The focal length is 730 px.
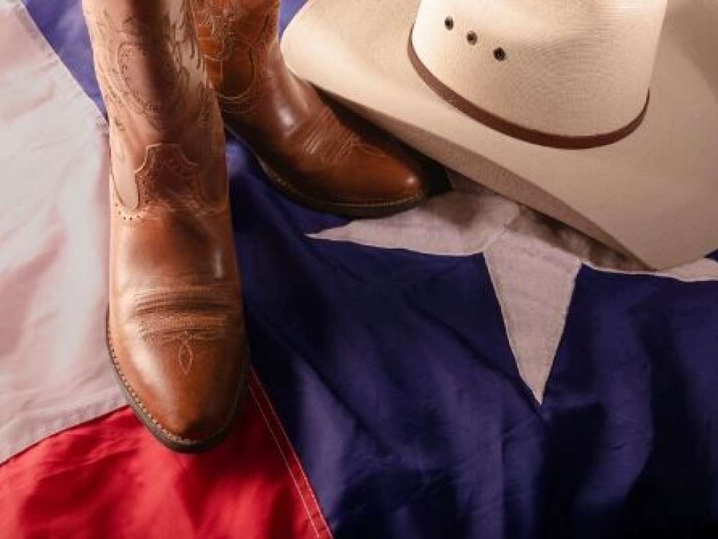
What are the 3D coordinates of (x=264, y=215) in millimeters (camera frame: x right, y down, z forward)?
(-118, -67, 907)

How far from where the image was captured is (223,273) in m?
0.78

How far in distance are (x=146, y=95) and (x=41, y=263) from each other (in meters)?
0.26

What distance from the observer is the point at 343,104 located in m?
0.97

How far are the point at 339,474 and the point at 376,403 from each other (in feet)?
0.28

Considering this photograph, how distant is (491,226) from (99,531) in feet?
1.84

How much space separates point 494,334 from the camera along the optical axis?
0.81 meters

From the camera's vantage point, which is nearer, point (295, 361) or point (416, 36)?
point (295, 361)

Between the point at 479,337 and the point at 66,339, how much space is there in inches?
17.5

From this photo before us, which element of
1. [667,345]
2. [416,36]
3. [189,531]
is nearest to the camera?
[189,531]

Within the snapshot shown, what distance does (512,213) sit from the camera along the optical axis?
93cm

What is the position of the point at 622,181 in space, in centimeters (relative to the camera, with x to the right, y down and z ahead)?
(33, -11, 90)

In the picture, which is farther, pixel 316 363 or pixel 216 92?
pixel 216 92

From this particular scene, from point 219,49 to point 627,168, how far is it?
53cm

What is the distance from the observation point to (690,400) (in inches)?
30.6

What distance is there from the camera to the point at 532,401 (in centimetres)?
76

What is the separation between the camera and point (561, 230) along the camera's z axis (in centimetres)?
92

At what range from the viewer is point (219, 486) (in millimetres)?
686

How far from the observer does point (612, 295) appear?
0.85 metres

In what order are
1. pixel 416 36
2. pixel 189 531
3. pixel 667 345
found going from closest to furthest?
pixel 189 531 < pixel 667 345 < pixel 416 36

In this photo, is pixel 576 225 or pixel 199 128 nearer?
pixel 199 128

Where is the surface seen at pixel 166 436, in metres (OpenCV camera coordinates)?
(-0.18, 0.16, 0.68)

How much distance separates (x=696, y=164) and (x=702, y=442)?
38cm
